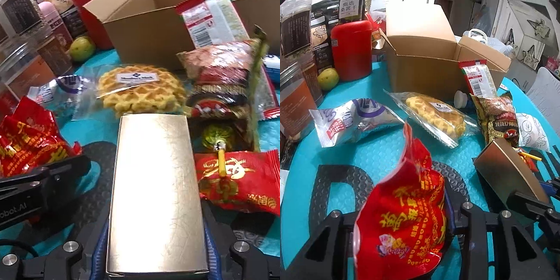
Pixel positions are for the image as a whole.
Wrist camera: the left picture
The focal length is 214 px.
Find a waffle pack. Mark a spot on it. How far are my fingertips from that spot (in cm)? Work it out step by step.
Where the fingertips would meet: at (157, 207), depth ≈ 12.9 cm
Waffle pack: at (140, 89), depth ≈ 19.8 cm
Ahead = object depth - fingertip depth = 19.8 - 12.9 = 6.9 cm
Right of the fingertips ≈ -1.6 cm
Down from the fingertips ≈ -9.3 cm
Straight-line distance = sqrt(ahead^2 + right^2 + down^2) = sqrt(6.9^2 + (-1.6)^2 + (-9.3)^2) = 11.7 cm
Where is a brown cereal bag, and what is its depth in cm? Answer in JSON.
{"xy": [220, 75], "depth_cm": 12.8}
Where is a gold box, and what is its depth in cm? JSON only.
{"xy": [157, 193], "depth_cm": 10.3}
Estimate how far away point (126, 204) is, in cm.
9.9
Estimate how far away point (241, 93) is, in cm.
12.2
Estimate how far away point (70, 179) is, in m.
0.160
